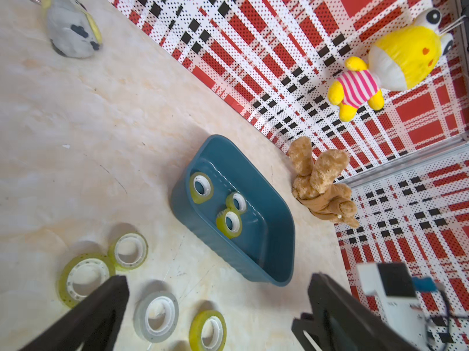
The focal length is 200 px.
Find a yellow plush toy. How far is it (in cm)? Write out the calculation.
Position in the image: (405, 54)
Edges: (375, 42), (405, 89)
Size in the image = sqrt((405 - 375)^2 + (89 - 42)^2) = 56 px
Real size: about 10.9 cm
Depth = focal length * real size / size in the image = 200 * 10.9 / 56 = 38.9 cm
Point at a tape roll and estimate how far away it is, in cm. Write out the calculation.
Position in the image: (155, 329)
Edges: (135, 311), (177, 321)
Size in the image = sqrt((177 - 135)^2 + (321 - 311)^2) = 43 px
Real size: about 5.0 cm
Depth = focal length * real size / size in the image = 200 * 5.0 / 43 = 23.3 cm
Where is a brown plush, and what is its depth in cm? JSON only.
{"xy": [325, 196], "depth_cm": 55.4}
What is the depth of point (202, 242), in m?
0.317
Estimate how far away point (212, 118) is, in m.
0.478
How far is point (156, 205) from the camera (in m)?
0.289
